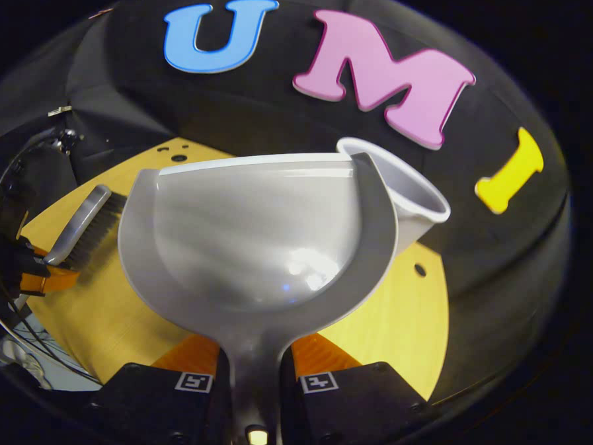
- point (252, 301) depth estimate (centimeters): 13.8
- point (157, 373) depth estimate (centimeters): 5.0
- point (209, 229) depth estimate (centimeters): 15.5
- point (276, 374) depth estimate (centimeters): 7.7
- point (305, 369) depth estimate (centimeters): 7.5
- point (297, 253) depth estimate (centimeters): 15.8
